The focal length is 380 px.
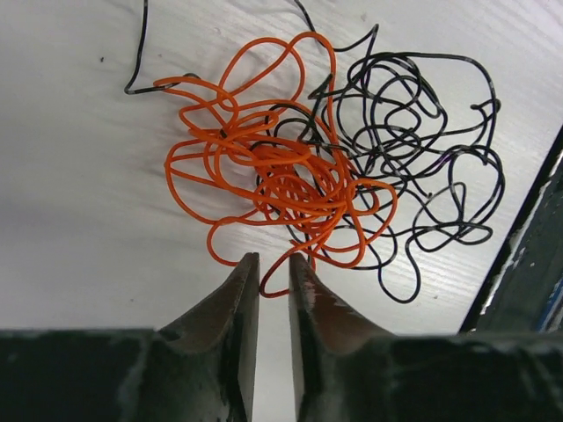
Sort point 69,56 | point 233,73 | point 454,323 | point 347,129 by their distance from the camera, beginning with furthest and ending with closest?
1. point 454,323
2. point 347,129
3. point 233,73
4. point 69,56

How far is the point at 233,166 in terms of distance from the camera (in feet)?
0.559

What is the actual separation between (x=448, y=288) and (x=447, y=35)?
14.7 centimetres

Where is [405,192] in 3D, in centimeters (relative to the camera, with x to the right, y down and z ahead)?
(6.7, -1.0, 20.7)

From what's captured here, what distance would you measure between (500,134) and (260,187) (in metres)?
0.150

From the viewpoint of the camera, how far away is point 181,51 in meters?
0.151

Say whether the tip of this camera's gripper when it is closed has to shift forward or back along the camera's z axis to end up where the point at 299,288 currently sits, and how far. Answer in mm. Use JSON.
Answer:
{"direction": "back", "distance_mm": 46}

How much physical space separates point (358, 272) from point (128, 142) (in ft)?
0.441

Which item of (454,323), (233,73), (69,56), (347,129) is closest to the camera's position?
(69,56)

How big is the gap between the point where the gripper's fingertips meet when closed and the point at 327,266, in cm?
6.2

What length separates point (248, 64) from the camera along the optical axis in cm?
16.0

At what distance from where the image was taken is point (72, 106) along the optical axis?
14.4 cm

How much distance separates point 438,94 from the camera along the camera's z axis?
0.196 metres

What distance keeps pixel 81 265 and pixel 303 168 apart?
0.104 meters

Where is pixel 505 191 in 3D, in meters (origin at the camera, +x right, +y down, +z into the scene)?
(0.136, -0.012, 0.231)

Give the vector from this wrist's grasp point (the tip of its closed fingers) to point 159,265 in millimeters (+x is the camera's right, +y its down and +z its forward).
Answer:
(-52, 6, 23)

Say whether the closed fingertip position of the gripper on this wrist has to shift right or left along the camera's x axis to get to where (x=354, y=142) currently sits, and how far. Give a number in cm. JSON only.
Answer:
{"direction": "right", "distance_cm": 3.9}

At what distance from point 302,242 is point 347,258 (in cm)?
3.1

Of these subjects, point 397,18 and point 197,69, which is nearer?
point 197,69

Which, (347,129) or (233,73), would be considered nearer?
(233,73)

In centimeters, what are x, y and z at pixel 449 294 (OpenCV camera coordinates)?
(10.7, 5.3, 24.1)

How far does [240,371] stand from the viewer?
0.072 m

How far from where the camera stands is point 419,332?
24.1 cm

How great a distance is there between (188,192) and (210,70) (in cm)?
5.2

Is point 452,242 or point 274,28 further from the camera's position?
point 452,242

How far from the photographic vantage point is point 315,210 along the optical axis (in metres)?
0.154

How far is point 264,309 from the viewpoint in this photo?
19.8cm
